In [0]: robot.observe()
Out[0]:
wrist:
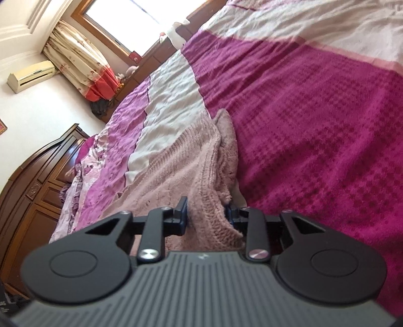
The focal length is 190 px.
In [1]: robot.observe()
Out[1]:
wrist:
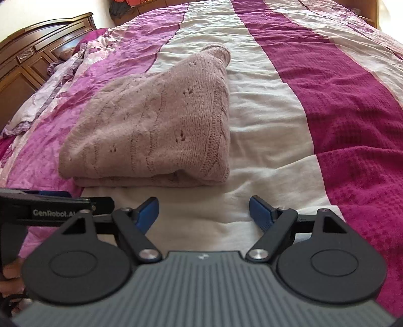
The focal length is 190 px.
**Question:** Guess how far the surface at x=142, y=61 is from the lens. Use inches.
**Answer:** 19.6

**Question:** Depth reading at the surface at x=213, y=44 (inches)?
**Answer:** 17.1

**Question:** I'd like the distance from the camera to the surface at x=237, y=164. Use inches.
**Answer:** 6.7

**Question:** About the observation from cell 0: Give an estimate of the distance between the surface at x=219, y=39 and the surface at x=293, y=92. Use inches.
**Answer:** 25.3

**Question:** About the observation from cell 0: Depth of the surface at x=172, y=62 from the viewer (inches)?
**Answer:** 35.6

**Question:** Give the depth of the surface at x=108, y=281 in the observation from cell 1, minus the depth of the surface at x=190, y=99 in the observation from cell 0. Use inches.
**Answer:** -14.8

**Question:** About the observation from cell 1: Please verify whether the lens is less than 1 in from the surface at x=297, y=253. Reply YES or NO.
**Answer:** NO

